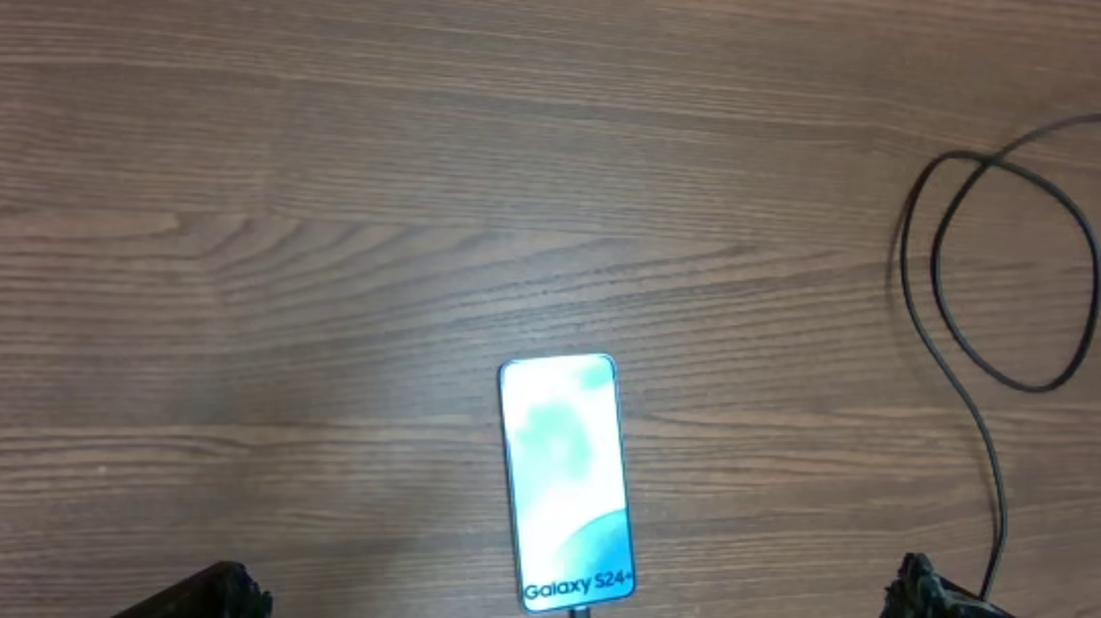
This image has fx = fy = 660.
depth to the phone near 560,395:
42.4 cm.
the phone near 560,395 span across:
7.5 cm.
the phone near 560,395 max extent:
15.8 cm.
